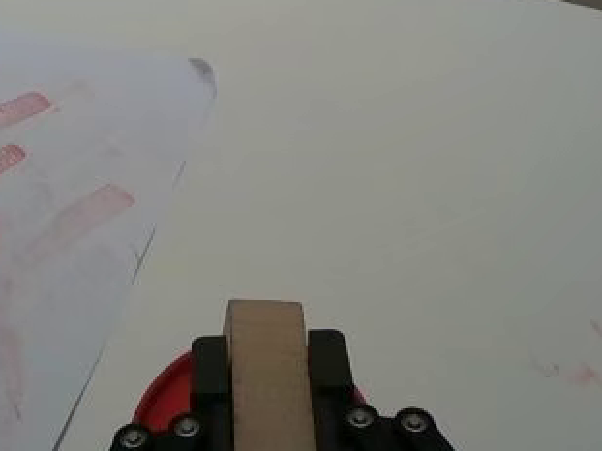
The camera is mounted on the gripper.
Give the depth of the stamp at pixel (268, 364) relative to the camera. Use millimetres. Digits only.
163
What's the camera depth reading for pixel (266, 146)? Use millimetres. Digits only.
274
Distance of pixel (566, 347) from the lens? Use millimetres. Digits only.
236
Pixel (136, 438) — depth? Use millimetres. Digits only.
145
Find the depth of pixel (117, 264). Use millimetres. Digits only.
237
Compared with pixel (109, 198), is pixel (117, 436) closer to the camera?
yes
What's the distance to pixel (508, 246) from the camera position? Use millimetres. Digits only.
258
